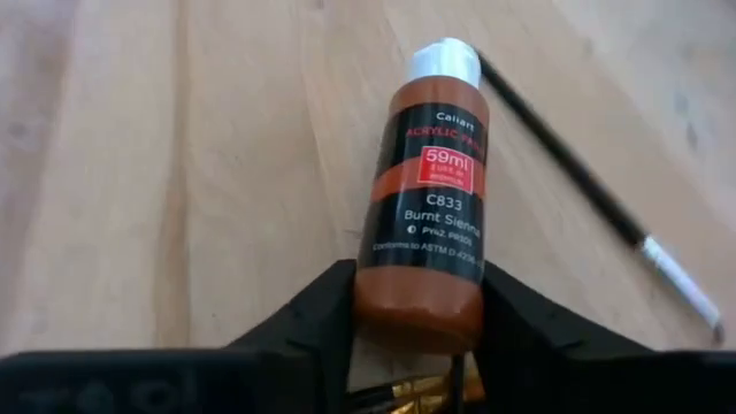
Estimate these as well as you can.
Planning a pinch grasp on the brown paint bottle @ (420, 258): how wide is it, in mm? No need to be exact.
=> approximately 29 mm
